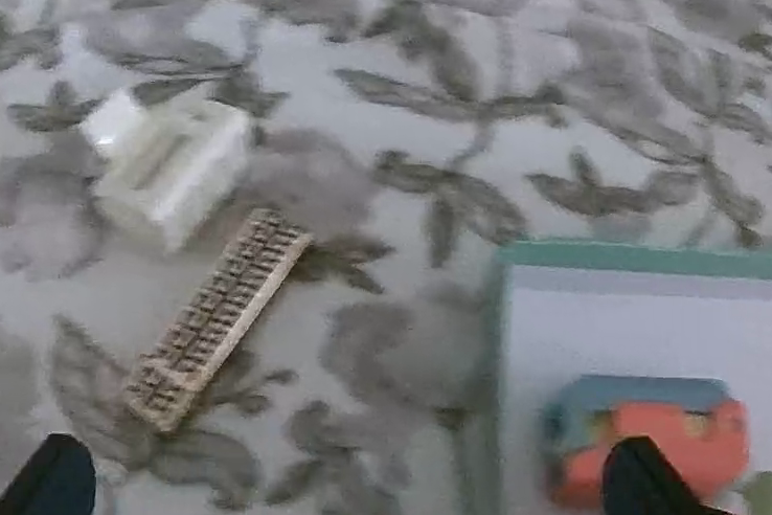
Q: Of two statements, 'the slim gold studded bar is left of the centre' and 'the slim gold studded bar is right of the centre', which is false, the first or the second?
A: the second
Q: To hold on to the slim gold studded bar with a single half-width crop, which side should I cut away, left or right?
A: right
